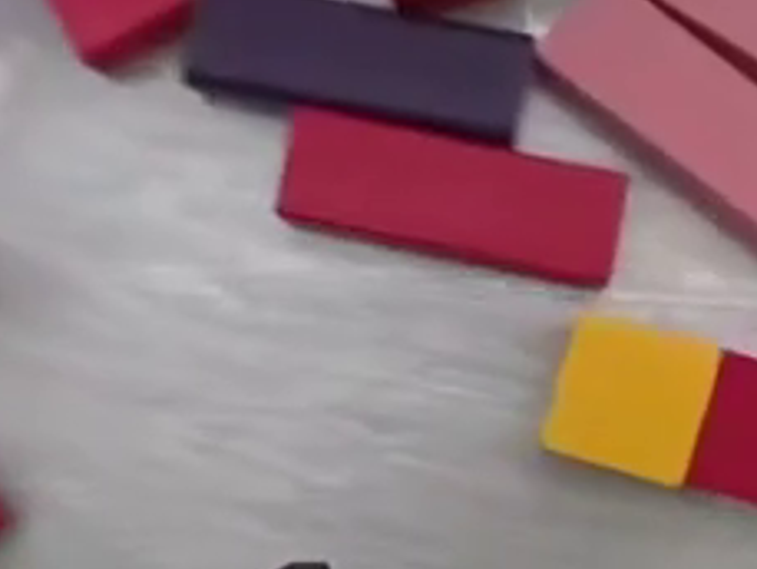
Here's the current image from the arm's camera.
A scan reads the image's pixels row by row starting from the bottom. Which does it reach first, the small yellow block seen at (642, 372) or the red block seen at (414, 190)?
the small yellow block

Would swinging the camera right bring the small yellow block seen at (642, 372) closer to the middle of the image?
yes

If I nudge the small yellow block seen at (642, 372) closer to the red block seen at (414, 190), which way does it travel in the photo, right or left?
left

